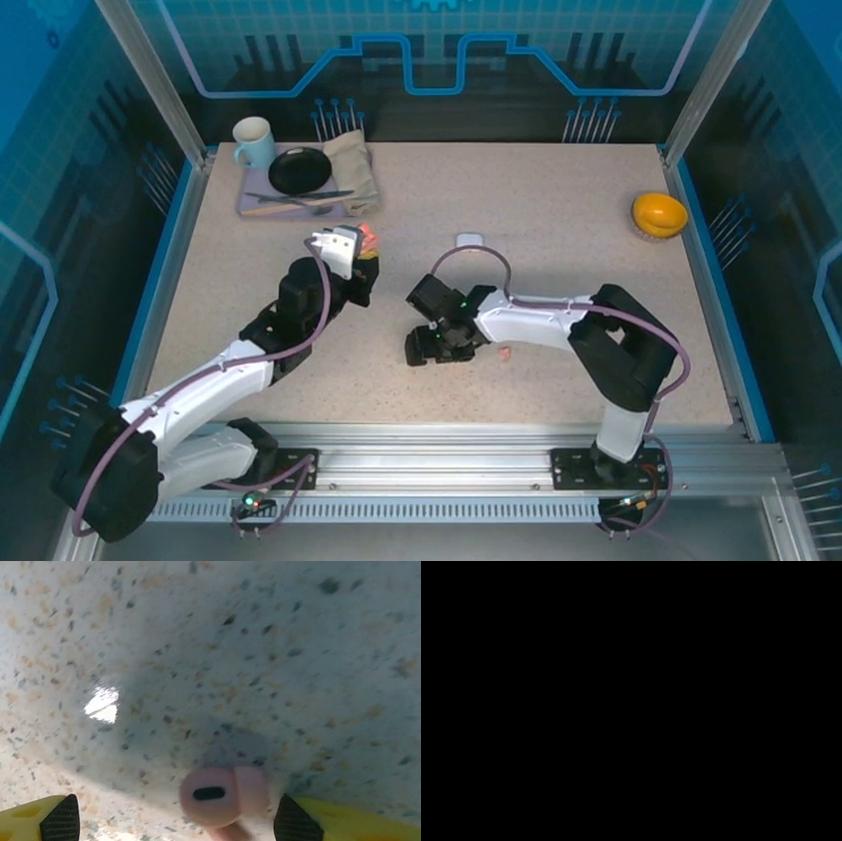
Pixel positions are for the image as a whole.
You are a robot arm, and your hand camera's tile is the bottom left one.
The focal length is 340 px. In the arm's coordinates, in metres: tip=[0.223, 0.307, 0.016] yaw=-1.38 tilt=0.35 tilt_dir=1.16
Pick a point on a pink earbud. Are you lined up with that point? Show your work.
Pink earbud: at (222, 797)
Going straight down, the gripper lands at: (178, 812)
Error right in the picture: about 0.012 m
Error up in the picture: about 0.008 m
Picture right, in the arm's axes = (cos(yaw), sin(yaw)) = (cos(-1.38), sin(-1.38)) = (0.190, -0.982)
Picture up, in the arm's axes = (-sin(yaw), cos(yaw)) = (0.982, 0.190)
Move = error right * picture right + error up * picture up = 0.012 * (0.190, -0.982) + 0.008 * (0.982, 0.190) = (0.010, -0.010) m
New position = tip + move = (0.223, 0.307) + (0.010, -0.010) = (0.233, 0.297) m
Length of the move = sqrt(0.010^2 + (-0.010)^2) = 0.014 m
Lined up (within 0.02 m)? 0.014 < 0.02, so yes
